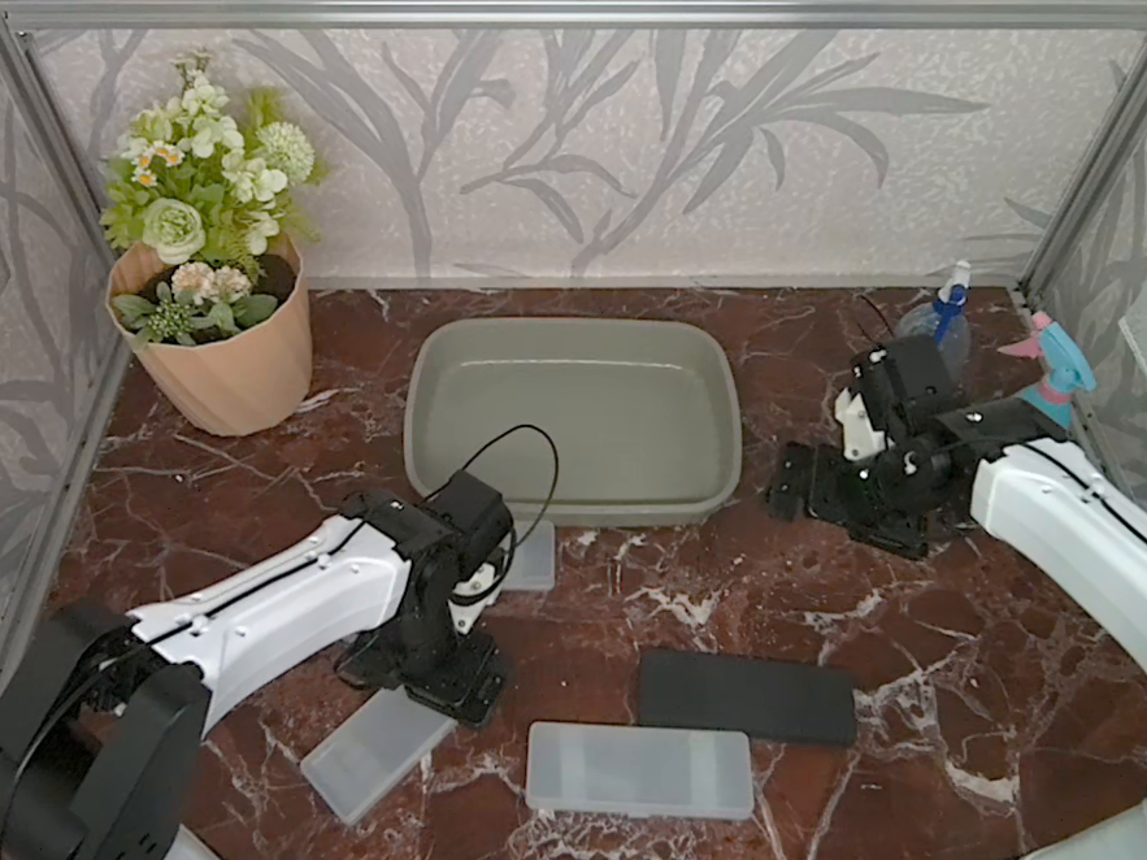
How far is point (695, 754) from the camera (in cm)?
84.3
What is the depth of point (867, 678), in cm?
90.6
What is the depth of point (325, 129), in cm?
109.7
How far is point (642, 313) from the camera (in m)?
1.215
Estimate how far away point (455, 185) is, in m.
1.161
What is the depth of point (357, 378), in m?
1.146
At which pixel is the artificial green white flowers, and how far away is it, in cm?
(201, 190), 91.9 cm
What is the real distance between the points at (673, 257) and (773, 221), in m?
0.134
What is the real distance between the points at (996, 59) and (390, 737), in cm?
93.5
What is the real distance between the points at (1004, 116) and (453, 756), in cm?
91.3
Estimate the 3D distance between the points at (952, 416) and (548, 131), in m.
0.616
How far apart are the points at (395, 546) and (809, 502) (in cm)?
35.2
